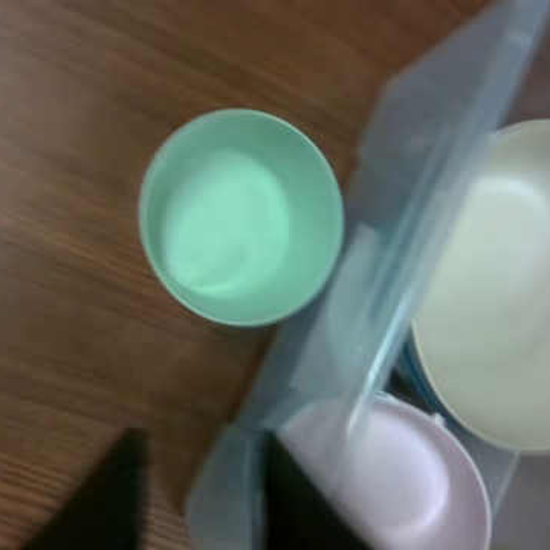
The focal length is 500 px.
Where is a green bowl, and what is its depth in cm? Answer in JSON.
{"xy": [242, 199], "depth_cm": 32.3}
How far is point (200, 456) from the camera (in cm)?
31.9
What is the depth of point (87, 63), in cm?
29.5
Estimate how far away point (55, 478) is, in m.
0.29
